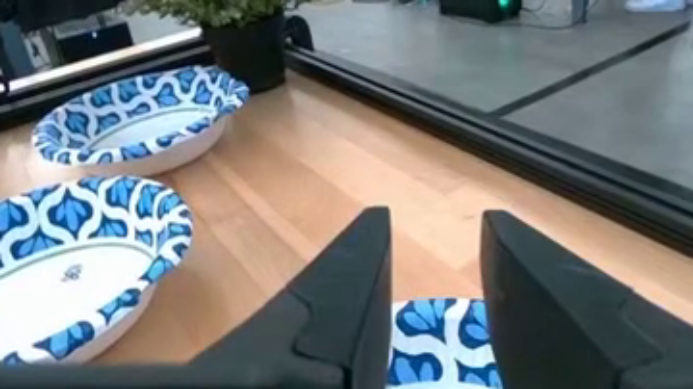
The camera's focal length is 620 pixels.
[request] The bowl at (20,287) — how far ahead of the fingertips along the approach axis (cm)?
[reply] 22.2 cm
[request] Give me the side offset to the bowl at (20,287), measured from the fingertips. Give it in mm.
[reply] left: 222 mm
